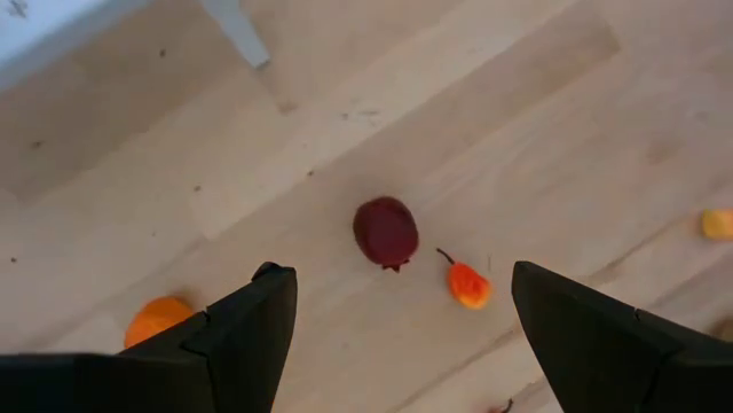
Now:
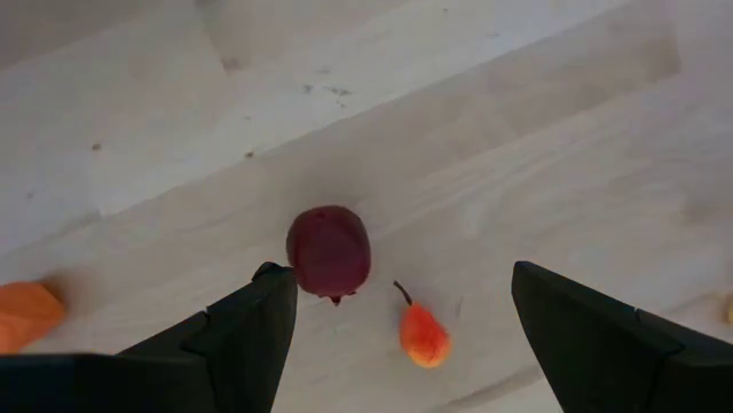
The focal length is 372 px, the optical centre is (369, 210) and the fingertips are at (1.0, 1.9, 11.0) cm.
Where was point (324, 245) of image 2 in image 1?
[382, 226]
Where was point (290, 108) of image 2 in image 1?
[334, 132]
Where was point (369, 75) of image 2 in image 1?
[388, 97]
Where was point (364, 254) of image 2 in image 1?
[412, 229]
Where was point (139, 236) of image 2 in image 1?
[237, 249]
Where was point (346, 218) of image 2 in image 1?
[394, 204]
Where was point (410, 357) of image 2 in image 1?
[461, 301]
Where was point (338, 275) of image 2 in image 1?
[396, 249]
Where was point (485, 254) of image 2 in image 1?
[502, 215]
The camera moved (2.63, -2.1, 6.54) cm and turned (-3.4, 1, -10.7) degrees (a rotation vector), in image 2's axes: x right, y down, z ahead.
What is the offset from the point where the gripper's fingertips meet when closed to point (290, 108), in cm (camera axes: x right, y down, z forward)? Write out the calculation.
Same point in image 1: (334, 132)
Lens distortion: small
With the camera's turn undone = (334, 132) rotated by (3.4, -1, 10.7) degrees = (344, 103)
Parallax in x = 344 - 290 = 54 px
Pixels from centre = 344 - 369 = -25 px
Depth = (focal length × move right - pixels from centre × move ahead) / parallax = (372 × 2.63 - (-25) × 6.54) / 54 = (978.36 - (-163.5)) / 54 = 1141.86 / 54 = 21.1 cm
Right of the camera = (x - centre x) × depth / focal length = (290 - 369) × 21.1 / 372 = -4.5 cm
Down from the camera = (y - centre y) × depth / focal length = (108 - 210) × 21.1 / 372 = -5.8 cm
Offset = (right, down, depth) - fingertips = (-4.5, -5.8, 21.1) - (1.0, 1.9, 11.0) = (-5.5, -7.7, 10.1) cm
Would the fingertips close on that exact spot? no
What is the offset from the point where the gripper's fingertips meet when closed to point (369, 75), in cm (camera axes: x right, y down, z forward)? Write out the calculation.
Same point in image 1: (388, 97)
Lens distortion: small
With the camera's turn undone = (388, 97) rotated by (3.4, -1, 10.7) degrees = (405, 78)
Parallax in x = 405 - 369 = 36 px
Pixels from centre = 405 - 369 = 36 px
Depth = (focal length × move right - pixels from centre × move ahead) / parallax = (372 × 2.63 - 36 × 6.54) / 36 = (978.36 - 235.44) / 36 = 742.92 / 36 = 20.6 cm
Right of the camera = (x - centre x) × depth / focal length = (369 - 369) × 20.6 / 372 = 0.0 cm
Down from the camera = (y - centre y) × depth / focal length = (75 - 210) × 20.6 / 372 = -7.5 cm
Offset = (right, down, depth) - fingertips = (0.0, -7.5, 20.6) - (1.0, 1.9, 11.0) = (-1.0, -9.4, 9.6) cm
Would the fingertips close on that exact spot? no
